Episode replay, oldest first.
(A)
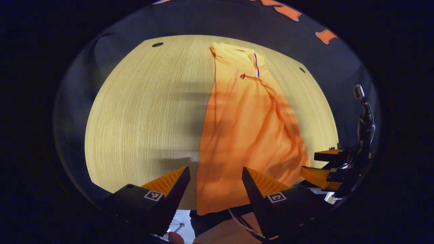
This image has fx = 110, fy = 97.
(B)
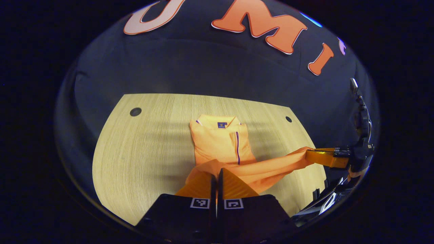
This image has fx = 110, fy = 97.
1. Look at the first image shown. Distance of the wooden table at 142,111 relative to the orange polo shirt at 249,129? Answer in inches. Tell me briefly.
Around 9.6 inches, point to point.
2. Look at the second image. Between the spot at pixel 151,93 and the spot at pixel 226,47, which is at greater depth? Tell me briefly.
the spot at pixel 151,93
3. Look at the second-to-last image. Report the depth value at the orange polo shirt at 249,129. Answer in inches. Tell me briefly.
Maybe 8.8 inches.
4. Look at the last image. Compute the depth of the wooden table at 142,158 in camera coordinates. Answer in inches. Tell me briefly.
About 10.5 inches.
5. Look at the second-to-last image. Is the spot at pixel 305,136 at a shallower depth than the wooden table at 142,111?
no
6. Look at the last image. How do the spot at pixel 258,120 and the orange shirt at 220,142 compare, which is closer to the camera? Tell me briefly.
Looks like the orange shirt at 220,142.
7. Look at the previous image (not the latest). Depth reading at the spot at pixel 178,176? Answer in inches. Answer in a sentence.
It's roughly 4.5 inches from the lens.
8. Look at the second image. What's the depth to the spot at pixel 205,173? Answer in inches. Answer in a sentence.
I'd say 5.0 inches.
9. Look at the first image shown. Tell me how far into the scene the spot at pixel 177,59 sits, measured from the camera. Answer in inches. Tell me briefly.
About 11.2 inches from the camera.
